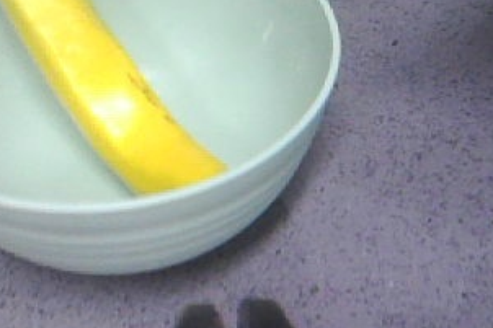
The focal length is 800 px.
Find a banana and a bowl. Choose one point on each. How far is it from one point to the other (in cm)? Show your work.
Banana: pixel (98, 84), depth ≈ 36.8 cm
Bowl: pixel (229, 30), depth ≈ 41.3 cm
Difference across the image ≈ 6.8 cm
Depth difference = 41.3 - 36.8 = 4.5 cm
Distance = √(difference across the image² + depth difference²) = √(6.8² + 4.5²) = 8.2 cm
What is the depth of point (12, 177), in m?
0.37
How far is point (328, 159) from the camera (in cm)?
41.6
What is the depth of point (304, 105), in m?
0.35
